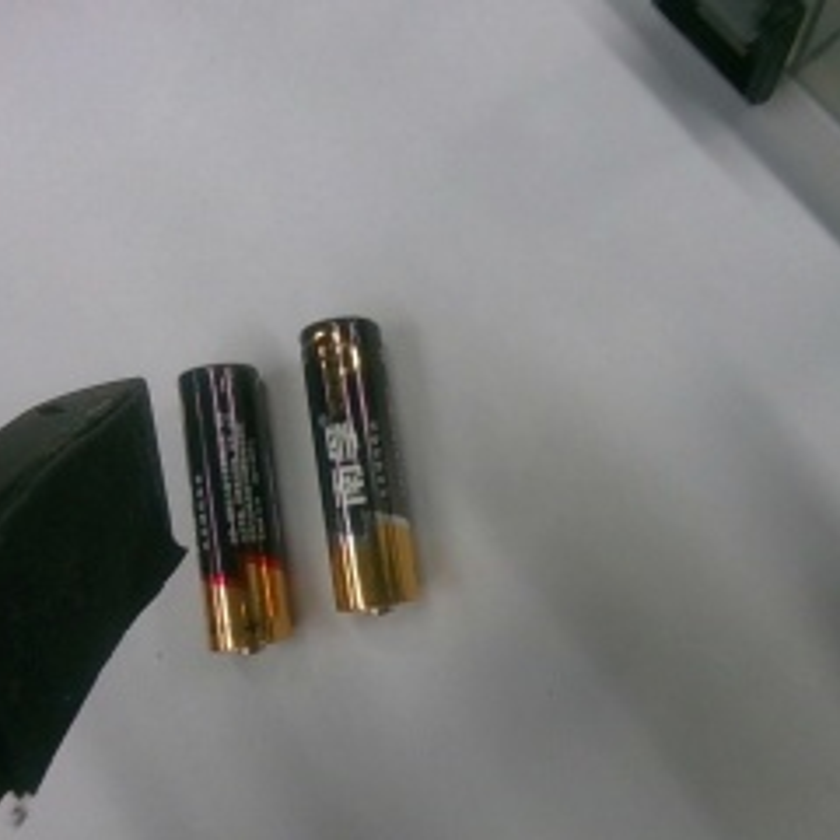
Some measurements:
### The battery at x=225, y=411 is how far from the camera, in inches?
Close to 5.2 inches.

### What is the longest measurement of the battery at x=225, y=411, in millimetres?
close to 49 millimetres

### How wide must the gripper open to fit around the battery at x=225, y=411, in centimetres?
About 1.4 centimetres.

